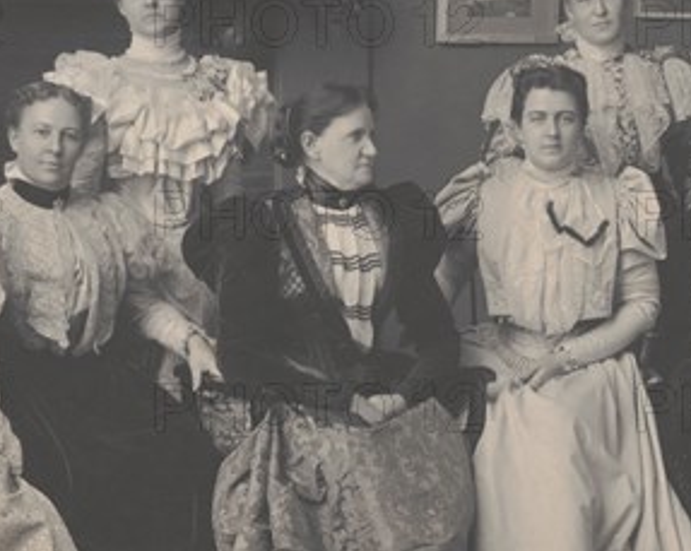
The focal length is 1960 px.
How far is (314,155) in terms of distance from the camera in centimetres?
437

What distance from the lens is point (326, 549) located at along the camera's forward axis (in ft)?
14.1

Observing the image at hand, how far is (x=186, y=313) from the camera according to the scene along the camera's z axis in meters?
4.64

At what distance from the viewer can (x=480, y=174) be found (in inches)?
189

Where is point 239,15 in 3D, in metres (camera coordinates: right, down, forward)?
(-0.32, -0.78, 5.87)

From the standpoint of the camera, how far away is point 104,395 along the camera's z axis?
175 inches

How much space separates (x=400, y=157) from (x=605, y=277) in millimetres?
984

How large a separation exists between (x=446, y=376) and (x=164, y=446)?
2.16 ft

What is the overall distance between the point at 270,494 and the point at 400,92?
66.7 inches

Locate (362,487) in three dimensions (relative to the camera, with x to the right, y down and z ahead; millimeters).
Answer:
(37, 465, 4327)

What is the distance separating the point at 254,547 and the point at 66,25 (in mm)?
2029

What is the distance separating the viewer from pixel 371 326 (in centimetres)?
445

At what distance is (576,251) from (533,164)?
0.77 ft

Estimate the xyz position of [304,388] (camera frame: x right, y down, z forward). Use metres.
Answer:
(-0.09, 0.25, 4.36)

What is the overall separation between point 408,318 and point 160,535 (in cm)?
74

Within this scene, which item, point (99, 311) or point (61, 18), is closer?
point (99, 311)

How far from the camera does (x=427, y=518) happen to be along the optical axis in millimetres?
4355

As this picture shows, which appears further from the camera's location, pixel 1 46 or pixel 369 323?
pixel 1 46

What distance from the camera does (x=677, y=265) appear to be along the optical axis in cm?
497

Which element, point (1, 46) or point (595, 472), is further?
point (1, 46)

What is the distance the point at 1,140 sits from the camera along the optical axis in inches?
218
